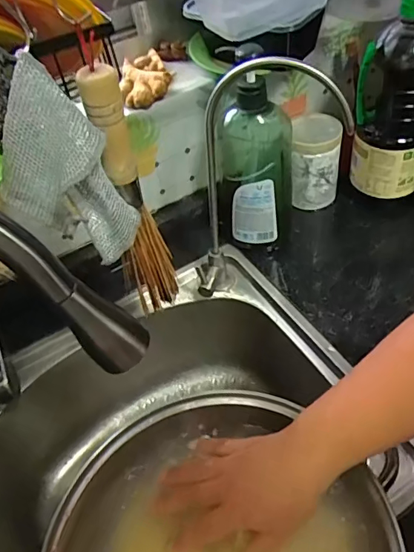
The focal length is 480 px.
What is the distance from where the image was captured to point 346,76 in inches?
29.41

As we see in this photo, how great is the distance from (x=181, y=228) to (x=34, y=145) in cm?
38.6

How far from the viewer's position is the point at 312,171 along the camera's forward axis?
70.1 centimetres

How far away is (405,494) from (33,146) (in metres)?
0.47

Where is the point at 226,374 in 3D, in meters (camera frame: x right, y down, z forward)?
(0.033, 0.162, 0.793)

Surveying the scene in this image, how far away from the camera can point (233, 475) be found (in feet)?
1.38

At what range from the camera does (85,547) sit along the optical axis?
42.4 cm

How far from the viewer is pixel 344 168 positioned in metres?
0.75

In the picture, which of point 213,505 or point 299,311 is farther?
point 299,311

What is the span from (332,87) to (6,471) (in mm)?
561

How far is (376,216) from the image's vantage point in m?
0.72

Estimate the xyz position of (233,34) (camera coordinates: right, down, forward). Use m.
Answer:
(0.029, -0.267, 0.532)

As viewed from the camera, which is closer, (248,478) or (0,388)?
(248,478)

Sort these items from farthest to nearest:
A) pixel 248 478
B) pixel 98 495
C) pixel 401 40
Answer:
pixel 401 40 → pixel 98 495 → pixel 248 478

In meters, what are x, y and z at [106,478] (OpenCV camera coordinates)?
(-0.094, 0.190, 0.458)

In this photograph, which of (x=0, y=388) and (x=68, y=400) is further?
(x=68, y=400)

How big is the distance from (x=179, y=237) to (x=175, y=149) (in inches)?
5.06

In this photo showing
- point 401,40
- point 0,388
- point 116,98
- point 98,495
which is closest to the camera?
point 116,98

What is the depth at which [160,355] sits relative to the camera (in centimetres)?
76.7

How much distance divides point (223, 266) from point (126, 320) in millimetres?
278

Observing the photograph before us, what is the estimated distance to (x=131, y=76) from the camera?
0.61 metres

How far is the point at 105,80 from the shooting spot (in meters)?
0.35

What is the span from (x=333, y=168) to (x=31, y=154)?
1.582 ft
